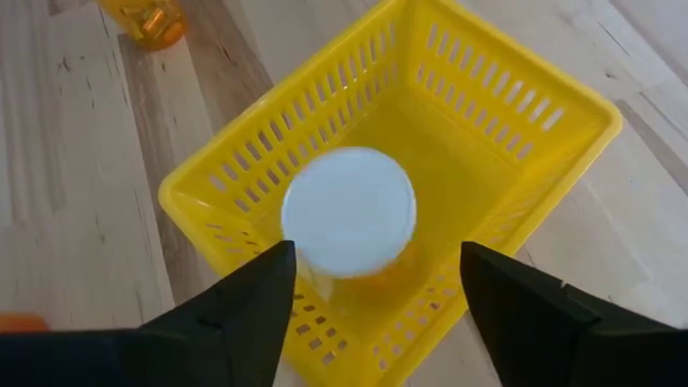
Q: hey, quick one: if someone slid the white cap at pixel 349,198 over to the basket at pixel 424,89, would it be getting closer to the camera or farther from it?
A: farther
Q: does moving the bottle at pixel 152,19 to the white cap at pixel 349,198 mean bringing it closer to the camera or farther from the camera?
A: closer
Q: Given that the bottle won't move, must the white cap at pixel 349,198 go left or right to reach it?
A: left
Q: To narrow the gripper's gap from the basket at pixel 424,89, is a move to the left or to the right needed?
A: right
Q: Direction in the image for moving the bottle to the white cap at pixel 349,198? Answer up or down.
A: down
